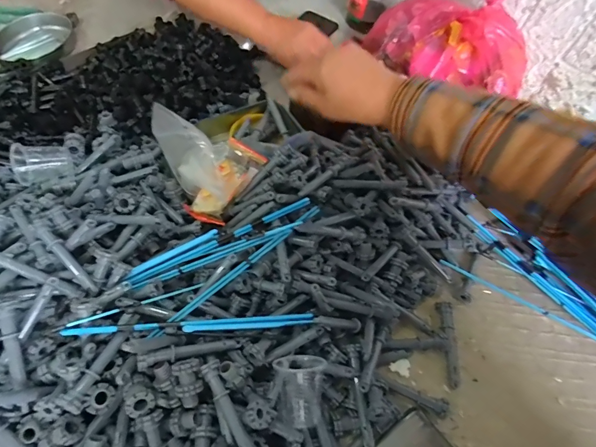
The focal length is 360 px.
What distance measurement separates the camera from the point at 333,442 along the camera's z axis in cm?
35.9

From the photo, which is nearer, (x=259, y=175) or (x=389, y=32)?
(x=259, y=175)

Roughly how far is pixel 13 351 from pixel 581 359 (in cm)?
59.5

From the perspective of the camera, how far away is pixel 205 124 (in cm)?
54.2

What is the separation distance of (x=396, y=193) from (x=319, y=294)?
0.18 meters

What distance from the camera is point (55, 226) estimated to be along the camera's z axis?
375 mm

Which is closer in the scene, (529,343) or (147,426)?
(147,426)

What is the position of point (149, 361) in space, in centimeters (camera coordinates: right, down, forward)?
(-13.1, 12.2, 31.5)

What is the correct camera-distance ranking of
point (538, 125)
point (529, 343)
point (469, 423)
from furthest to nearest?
point (529, 343) > point (469, 423) > point (538, 125)

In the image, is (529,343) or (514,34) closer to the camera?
(529,343)

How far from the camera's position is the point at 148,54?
54.3 centimetres

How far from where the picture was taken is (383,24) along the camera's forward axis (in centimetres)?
61.1

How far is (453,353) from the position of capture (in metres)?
0.42

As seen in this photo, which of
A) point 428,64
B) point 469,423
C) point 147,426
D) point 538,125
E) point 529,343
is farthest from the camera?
point 428,64

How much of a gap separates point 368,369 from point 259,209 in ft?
0.68

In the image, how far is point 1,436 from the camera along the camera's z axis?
11.19 inches

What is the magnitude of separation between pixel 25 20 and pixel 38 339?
57.2 centimetres

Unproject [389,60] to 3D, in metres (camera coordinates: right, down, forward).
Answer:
(0.146, -0.262, 0.586)

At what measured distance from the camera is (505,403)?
0.41 meters

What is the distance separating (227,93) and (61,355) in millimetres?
432

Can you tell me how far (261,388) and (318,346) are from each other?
0.08 meters

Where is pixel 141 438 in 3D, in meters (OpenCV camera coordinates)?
(-0.136, 0.186, 0.308)

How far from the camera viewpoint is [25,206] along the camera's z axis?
38.9 cm
